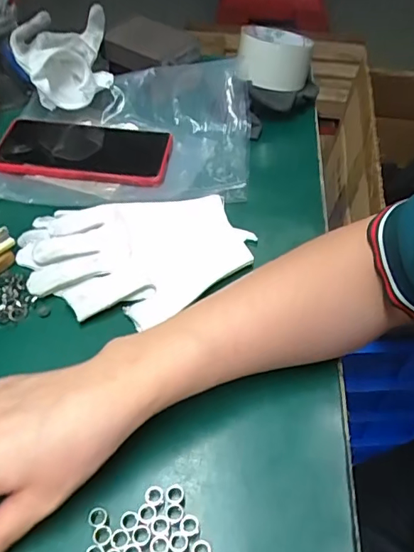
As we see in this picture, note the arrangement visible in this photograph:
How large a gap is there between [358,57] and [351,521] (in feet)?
7.440

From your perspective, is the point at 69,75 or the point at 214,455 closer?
the point at 214,455

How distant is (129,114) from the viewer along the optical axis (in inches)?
20.76

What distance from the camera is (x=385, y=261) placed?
0.301 meters

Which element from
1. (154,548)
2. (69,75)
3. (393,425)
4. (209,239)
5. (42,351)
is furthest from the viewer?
(393,425)

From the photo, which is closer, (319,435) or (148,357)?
(148,357)

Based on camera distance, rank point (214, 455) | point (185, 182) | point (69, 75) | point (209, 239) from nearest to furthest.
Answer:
point (214, 455)
point (209, 239)
point (185, 182)
point (69, 75)

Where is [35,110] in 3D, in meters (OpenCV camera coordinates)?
(-0.189, -0.182, 0.555)

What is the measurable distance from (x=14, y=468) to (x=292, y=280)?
0.190 metres

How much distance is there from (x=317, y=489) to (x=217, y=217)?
0.238 meters

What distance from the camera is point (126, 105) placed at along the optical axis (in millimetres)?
533

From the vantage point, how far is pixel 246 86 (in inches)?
20.46

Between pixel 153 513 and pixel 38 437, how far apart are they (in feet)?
0.256

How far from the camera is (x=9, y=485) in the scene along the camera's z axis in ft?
0.795

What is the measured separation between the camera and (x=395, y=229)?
289mm

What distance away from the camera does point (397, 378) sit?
69.6 cm

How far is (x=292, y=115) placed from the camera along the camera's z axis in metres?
0.540

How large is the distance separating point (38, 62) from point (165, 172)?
0.522 feet

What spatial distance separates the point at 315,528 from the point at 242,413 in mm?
81

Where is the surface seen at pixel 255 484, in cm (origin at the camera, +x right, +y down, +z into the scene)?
(2.9, 12.5, 28.7)

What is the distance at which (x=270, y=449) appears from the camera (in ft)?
0.994

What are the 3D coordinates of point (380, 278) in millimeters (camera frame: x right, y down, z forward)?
(110, 2, 306)
